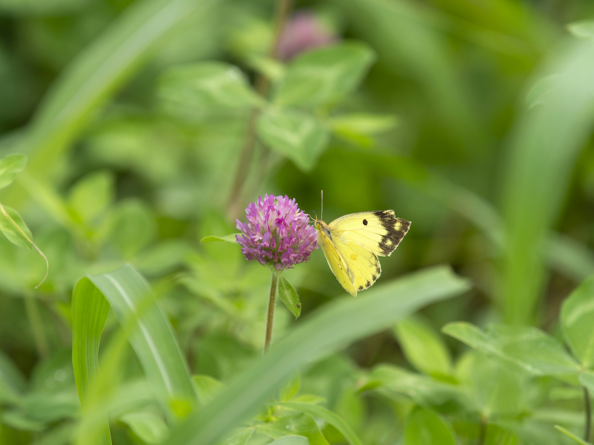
[request] From the camera's point of view, is the blurred grass blade at x=140, y=336 or the yellow butterfly farther away? Tell me briefly.
[reply] Farther: the yellow butterfly
[request] Ignore everything else; how wide is the yellow butterfly? A rough figure will do. Answer in a sentence.
[reply] My estimate is 3 centimeters.
[request] How far from the camera would you say the flower stem at x=271, y=310 is? A rough figure will do. Tell me briefly.
[reply] Maybe 23 centimeters.
